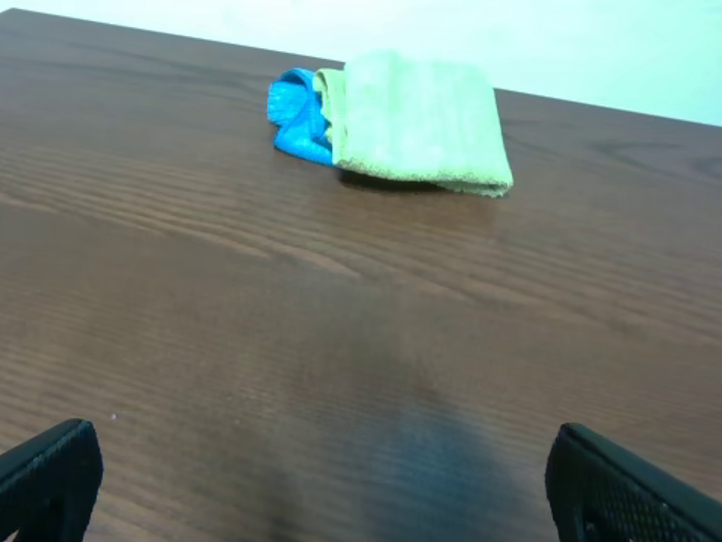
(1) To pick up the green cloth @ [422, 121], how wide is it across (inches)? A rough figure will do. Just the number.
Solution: 6
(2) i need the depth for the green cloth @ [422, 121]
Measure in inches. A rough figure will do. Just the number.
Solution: 15
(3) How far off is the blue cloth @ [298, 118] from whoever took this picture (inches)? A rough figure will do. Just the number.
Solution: 16
